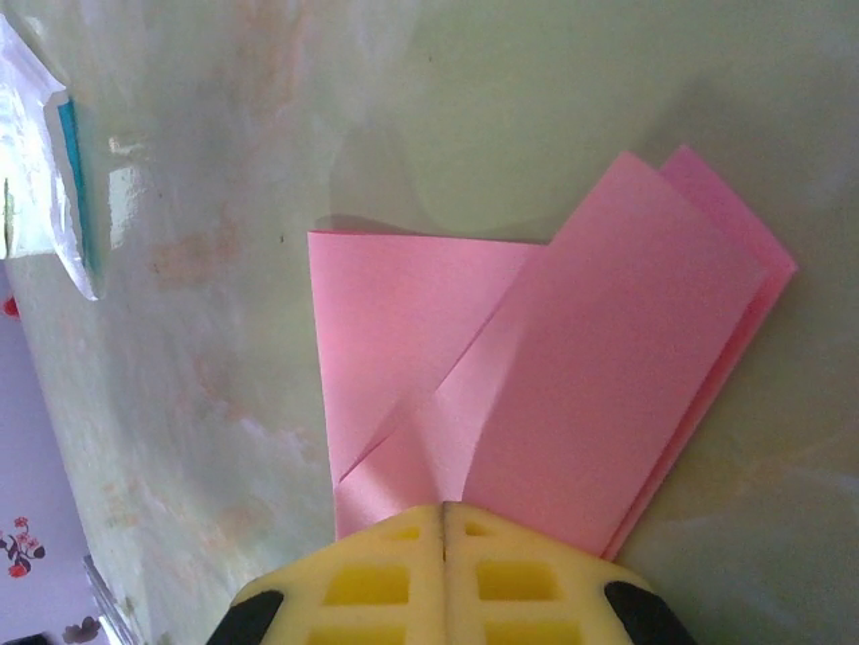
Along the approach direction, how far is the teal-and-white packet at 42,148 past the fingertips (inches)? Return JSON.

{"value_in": 7.1}

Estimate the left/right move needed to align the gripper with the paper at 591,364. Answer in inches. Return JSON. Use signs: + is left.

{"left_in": -0.7}

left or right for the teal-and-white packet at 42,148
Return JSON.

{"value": "left"}

